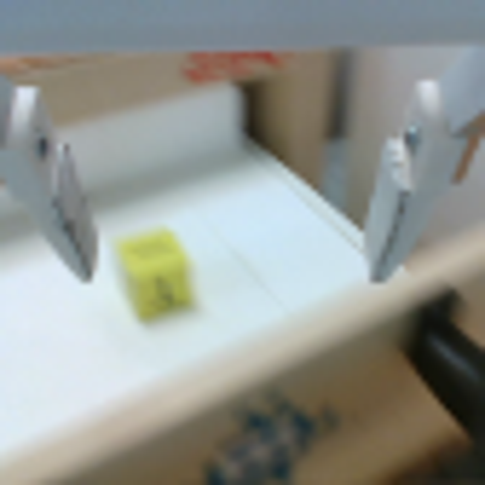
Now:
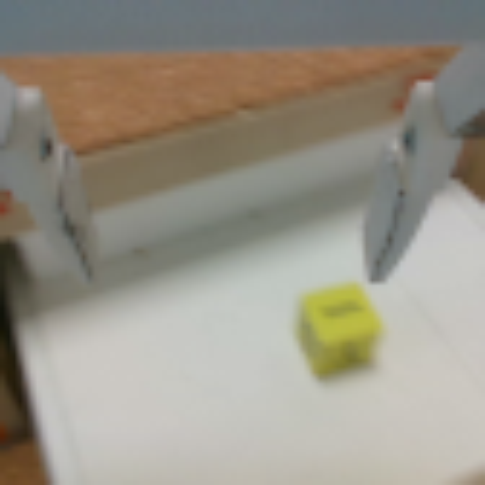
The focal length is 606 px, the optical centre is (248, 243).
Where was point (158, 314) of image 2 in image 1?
out of view
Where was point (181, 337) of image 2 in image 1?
[9, 299]
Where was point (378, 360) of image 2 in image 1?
[197, 304]
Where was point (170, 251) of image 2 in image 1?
[9, 231]
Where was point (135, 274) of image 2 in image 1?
out of view
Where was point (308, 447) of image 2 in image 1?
[121, 376]
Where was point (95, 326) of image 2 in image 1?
out of view
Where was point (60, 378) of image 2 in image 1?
out of view
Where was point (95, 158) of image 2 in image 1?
out of view
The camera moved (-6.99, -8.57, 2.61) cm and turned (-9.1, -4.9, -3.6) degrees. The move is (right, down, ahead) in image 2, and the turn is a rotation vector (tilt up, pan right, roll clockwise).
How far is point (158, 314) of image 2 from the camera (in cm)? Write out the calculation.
Same point in image 1: out of view, so can't triangulate
Estimated depth ≈ 34.9 cm
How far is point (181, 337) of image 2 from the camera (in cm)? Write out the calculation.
Same point in image 1: (9, 299)
Lens distortion: small
With the camera's turn undone = (9, 299) rotated by (9.1, 4.9, 3.6) degrees = (67, 189)
Disparity in y = 189 − 337 = -148 px
Pixels from centre = 189 − 243 = -54 px
Depth = (focal length × move down − pixels from centre × move ahead) / disparity = (606 × (-8.57) − (-54) × 2.61) / (-148) = (-5193.42 − (-140.94)) / (-148) = -5052.48 / (-148) = 34.1 cm
